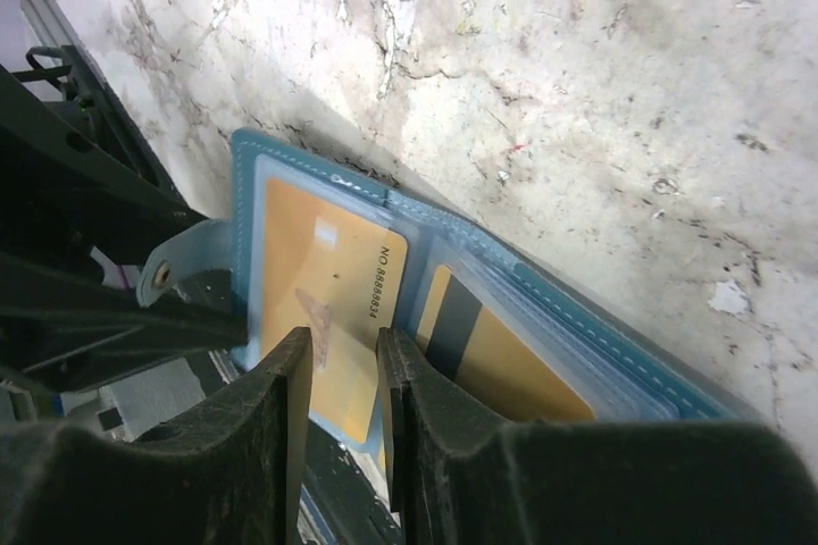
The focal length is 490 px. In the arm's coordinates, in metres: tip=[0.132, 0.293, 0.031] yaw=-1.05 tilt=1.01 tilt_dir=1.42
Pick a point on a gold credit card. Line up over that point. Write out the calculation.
Gold credit card: at (334, 254)
Spot straight below the gripper: (359, 332)
Gap right in the picture ≈ -0.007 m
Gap up in the picture ≈ 0.024 m
Picture right, in the arm's axes = (cos(yaw), sin(yaw)) = (cos(-1.05), sin(-1.05)) = (0.498, -0.867)
Picture up, in the arm's axes = (-sin(yaw), cos(yaw)) = (0.867, 0.498)
Move = gap right · picture right + gap up · picture up = -0.007 · (0.498, -0.867) + 0.024 · (0.867, 0.498) = (0.017, 0.018) m
Target = tip + move = (0.132, 0.293) + (0.017, 0.018) = (0.149, 0.311) m
Length of the move = √(0.017² + 0.018²) = 0.025 m
Lined up to begin with (within 0.02 m)? 0.025 ≥ 0.02, so no
